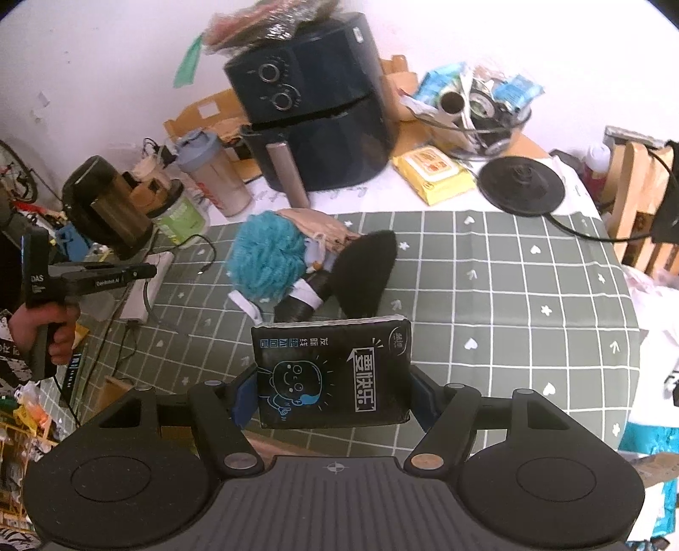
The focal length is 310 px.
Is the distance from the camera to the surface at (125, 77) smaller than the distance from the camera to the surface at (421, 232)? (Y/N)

N

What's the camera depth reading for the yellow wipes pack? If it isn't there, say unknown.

I'd say 45.8 cm.

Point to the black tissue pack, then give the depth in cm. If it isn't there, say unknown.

(333, 373), 12.4 cm

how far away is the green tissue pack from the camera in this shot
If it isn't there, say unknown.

unknown

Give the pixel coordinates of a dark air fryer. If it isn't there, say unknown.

(314, 98)

